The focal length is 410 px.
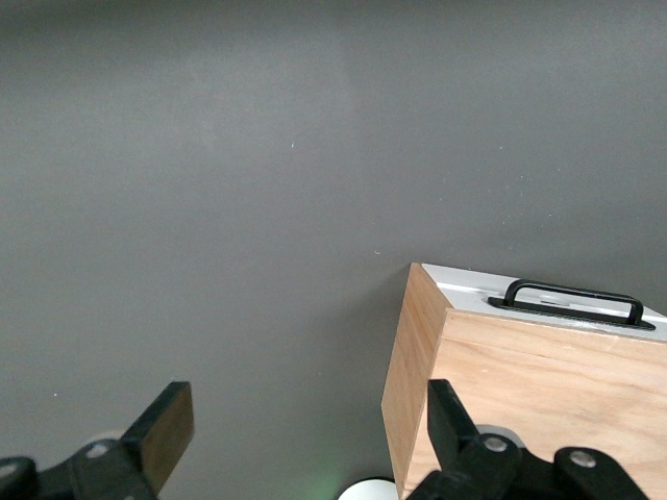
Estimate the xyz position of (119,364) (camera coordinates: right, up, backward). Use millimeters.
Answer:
(-363, -183, -670)

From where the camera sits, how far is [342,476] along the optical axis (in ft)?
2.358

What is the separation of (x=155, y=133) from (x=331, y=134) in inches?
10.16

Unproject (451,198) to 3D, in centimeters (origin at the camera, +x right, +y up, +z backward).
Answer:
(17.4, 8.5, -60.9)

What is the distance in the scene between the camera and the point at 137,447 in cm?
11.4

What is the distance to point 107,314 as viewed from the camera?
65.0 centimetres

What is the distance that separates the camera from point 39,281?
2.093ft

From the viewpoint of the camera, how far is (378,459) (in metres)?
0.711

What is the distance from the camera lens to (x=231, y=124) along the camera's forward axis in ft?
1.922

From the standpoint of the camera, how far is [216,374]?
26.54 inches

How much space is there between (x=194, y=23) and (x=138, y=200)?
26.6cm

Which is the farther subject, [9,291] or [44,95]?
[9,291]

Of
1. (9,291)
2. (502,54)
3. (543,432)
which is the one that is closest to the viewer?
(543,432)

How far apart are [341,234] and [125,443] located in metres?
0.518

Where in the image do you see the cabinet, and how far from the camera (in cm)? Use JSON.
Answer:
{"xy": [522, 396], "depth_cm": 44.8}

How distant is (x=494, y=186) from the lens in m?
0.606

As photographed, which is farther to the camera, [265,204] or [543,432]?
[265,204]

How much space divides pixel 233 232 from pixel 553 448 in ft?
1.670
